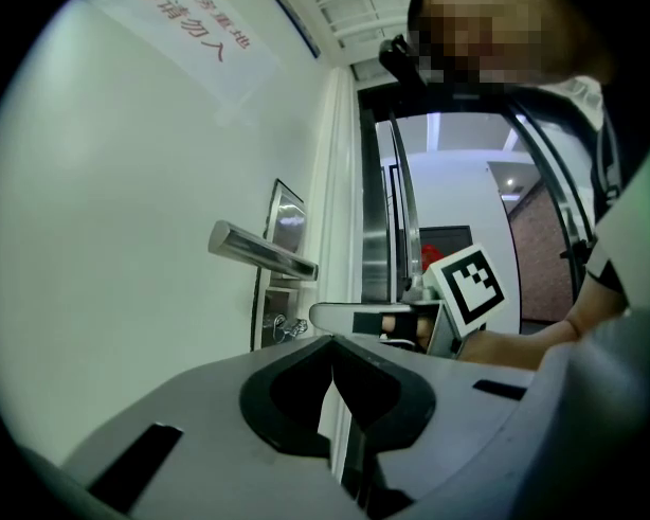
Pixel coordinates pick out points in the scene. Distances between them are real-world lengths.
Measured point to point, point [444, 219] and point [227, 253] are two hundred ninety-seven centimetres apart.
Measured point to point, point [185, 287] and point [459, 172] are three hundred seventy-four centimetres apart.
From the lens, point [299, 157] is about twenty-six centimetres away.
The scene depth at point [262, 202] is nineteen centimetres.
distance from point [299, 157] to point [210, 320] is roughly twenty-nine centimetres
